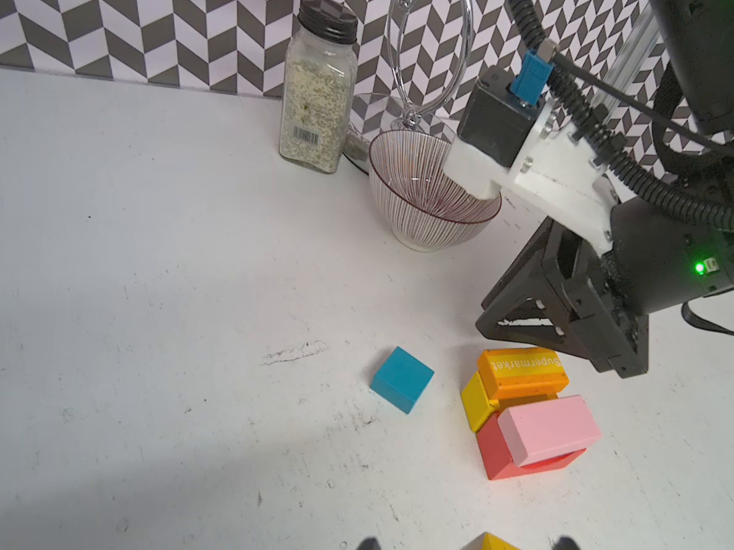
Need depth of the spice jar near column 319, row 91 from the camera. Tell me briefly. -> The depth of the spice jar near column 319, row 91 is 361 mm.
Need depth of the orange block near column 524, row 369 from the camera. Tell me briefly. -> The depth of the orange block near column 524, row 369 is 247 mm.
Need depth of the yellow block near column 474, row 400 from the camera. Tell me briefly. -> The depth of the yellow block near column 474, row 400 is 255 mm.
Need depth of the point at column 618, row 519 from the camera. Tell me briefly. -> The depth of the point at column 618, row 519 is 231 mm.
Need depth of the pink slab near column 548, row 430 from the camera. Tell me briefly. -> The depth of the pink slab near column 548, row 430 is 218 mm.
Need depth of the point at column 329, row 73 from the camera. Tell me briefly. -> The depth of the point at column 329, row 73 is 352 mm.
